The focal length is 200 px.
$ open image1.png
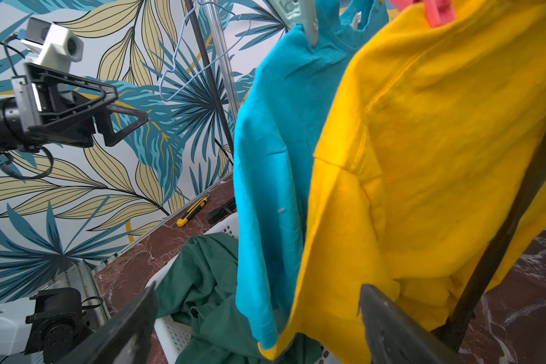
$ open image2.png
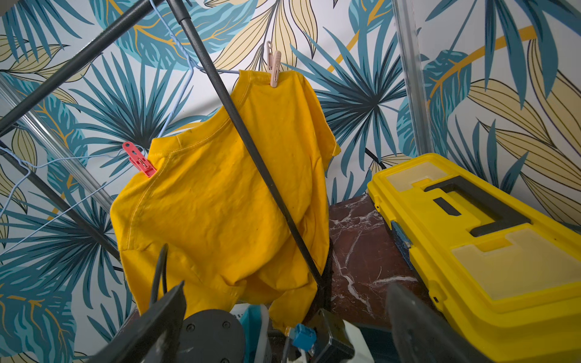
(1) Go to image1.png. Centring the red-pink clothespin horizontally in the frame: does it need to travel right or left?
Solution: left
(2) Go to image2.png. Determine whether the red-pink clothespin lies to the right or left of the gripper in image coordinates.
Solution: left
